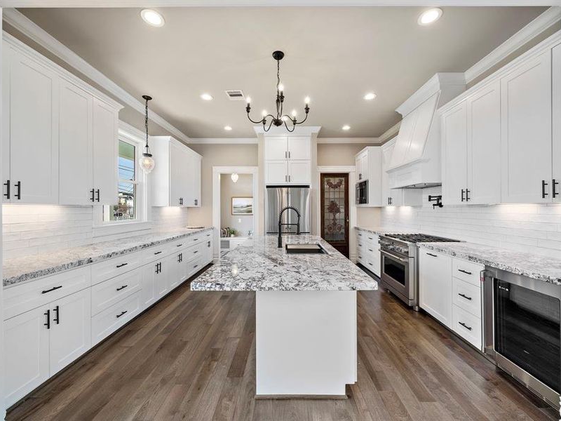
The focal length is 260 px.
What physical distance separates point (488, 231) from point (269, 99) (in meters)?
3.20

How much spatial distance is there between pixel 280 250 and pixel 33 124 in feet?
7.34

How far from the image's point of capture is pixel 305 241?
3198 mm

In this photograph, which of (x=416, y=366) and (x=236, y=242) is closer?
(x=416, y=366)

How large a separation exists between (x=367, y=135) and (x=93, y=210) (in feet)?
17.2

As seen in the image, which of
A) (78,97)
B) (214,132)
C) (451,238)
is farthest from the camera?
(214,132)

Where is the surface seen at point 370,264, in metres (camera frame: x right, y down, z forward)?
(1.73, 1.03, 4.92)

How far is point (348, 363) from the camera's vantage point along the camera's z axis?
173 centimetres

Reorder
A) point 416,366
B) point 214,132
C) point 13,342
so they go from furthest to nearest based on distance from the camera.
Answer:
1. point 214,132
2. point 416,366
3. point 13,342

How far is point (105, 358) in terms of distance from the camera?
2272 mm

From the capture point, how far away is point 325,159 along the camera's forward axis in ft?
19.8

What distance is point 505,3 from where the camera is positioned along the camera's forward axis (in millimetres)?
1258

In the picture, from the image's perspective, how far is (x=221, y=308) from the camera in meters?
3.43

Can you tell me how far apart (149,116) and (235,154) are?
2085 mm

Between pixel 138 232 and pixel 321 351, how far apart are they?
3.40 m

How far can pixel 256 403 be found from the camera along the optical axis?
67.6 inches

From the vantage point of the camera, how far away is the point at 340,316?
1710mm

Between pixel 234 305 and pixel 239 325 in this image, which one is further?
pixel 234 305

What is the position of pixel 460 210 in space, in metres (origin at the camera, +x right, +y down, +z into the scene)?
(2.27, 0.00, 3.22)

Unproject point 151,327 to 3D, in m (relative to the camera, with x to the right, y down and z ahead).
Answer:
(-1.43, 1.29, 2.89)

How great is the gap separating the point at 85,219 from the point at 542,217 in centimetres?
451

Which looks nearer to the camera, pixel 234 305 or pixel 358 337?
pixel 358 337

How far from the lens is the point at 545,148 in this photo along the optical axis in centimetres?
188
